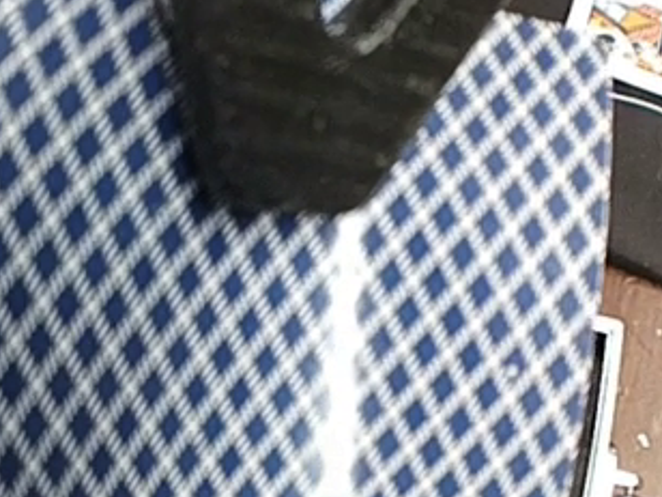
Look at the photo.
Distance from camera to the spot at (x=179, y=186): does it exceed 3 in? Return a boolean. false
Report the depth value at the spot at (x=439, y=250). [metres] Close to 0.061 m.
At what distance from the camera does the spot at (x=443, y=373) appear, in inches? Approximately 2.4 in.
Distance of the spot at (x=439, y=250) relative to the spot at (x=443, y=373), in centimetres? Roughly 1.0 cm.
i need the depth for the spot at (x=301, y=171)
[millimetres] Around 56 mm.
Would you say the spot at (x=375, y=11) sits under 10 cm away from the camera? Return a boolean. true
